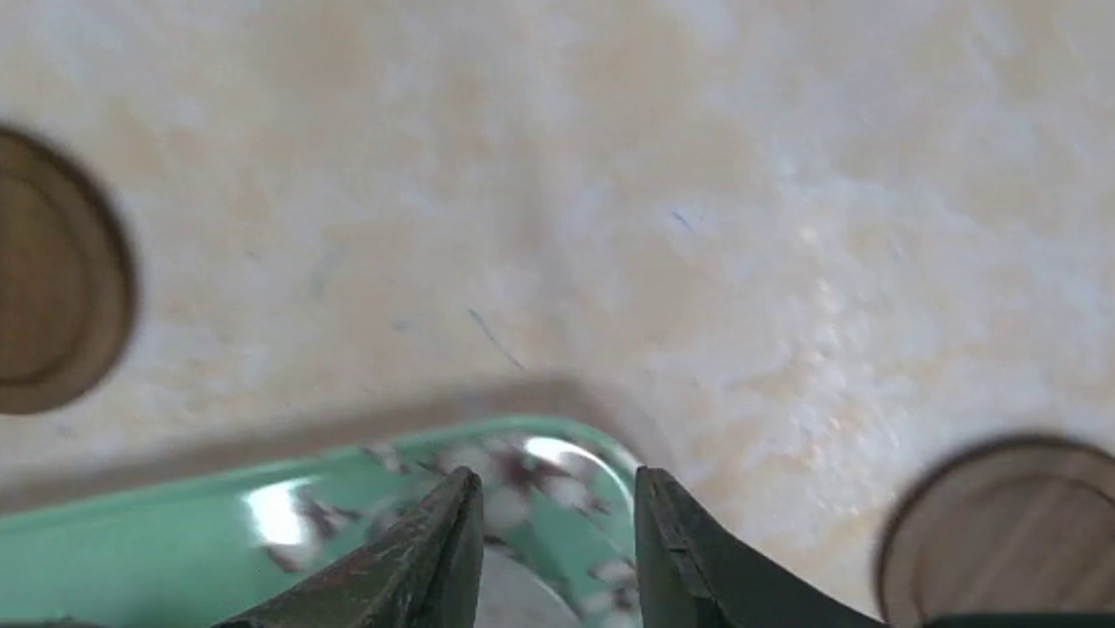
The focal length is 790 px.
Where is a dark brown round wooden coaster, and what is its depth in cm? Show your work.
Location: (34, 261)
Opposite edges: (36, 143), (36, 411)
Size in the image = 411 − 143 = 268 px
Real size ≈ 8.4 cm
Distance = focal length × real size / size in the image = 790 × 8.4 / 268 = 24.8 cm
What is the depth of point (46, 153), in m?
0.230
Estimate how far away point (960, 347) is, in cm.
23.2
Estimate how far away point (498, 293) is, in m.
0.237
